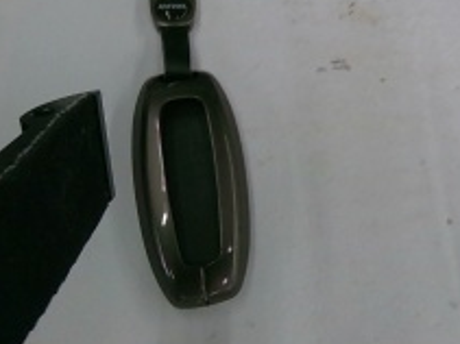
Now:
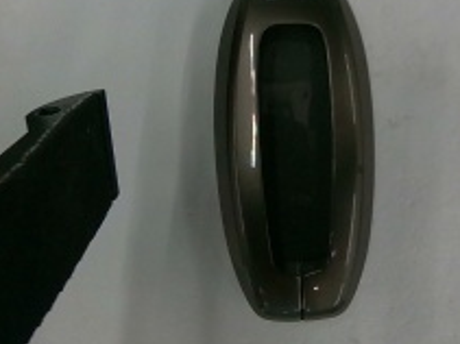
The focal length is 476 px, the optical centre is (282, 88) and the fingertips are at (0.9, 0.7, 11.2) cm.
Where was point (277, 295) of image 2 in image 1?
[189, 287]
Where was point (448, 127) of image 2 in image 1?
[299, 161]
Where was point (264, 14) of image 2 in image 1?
[163, 93]
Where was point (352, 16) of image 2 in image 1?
[222, 92]
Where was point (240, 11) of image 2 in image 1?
[146, 94]
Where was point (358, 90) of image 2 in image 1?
[230, 138]
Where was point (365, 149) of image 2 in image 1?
[239, 175]
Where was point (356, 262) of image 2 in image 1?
[242, 254]
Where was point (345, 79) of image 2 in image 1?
[220, 131]
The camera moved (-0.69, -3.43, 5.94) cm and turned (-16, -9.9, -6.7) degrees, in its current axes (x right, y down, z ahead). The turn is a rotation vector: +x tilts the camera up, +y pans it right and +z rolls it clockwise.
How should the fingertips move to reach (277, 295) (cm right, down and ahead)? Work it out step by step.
In image 1: (189, 287)
Lens distortion: small
Without the rotation = (189, 287) rotated by (16, 9.9, 6.7) degrees = (263, 135)
Parallax in y = 135 − 295 = -160 px
Pixels from centre = 135 − 88 = 47 px
Depth = (focal length × move down − pixels from centre × move ahead) ÷ parallax = (476 × (-3.43) − 47 × 5.94) ÷ (-160) = (-1632.68 − 279.18) ÷ (-160) = -1911.86 ÷ (-160) = 11.9 cm
Right of the camera = (x − centre x) × depth ÷ focal length = (277 − 282) × 11.9 ÷ 476 = -0.1 cm
Down from the camera = (y − centre y) × depth ÷ focal length = (295 − 88) × 11.9 ÷ 476 = 5.2 cm
From the fingertips = (right, down, depth) − fingertips = (-0.1, 5.2, 11.9) − (0.9, 0.7, 11.2) = (-1.0, 4.5, 0.7) cm
Would closing now pinch that exact spot? no
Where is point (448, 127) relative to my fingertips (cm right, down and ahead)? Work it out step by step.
In image 1: (299, 161)
Lens distortion: small
Without the rotation = (299, 161) rotated by (16, 9.9, 6.7) degrees = (382, 34)
Parallax in y = 34 − 127 = -93 px
Pixels from centre = 34 − 88 = -54 px
Depth = (focal length × move down − pixels from centre × move ahead) ÷ parallax = (476 × (-3.43) − (-54) × 5.94) ÷ (-93) = (-1632.68 − (-320.76)) ÷ (-93) = -1311.92 ÷ (-93) = 14.1 cm
Right of the camera = (x − centre x) × depth ÷ focal length = (448 − 282) × 14.1 ÷ 476 = 4.9 cm
Down from the camera = (y − centre y) × depth ÷ focal length = (127 − 88) × 14.1 ÷ 476 = 1.2 cm
From the fingertips = (right, down, depth) − fingertips = (4.9, 1.2, 14.1) − (0.9, 0.7, 11.2) = (4.0, 0.5, 2.9) cm
Would closing now pinch that exact spot? no
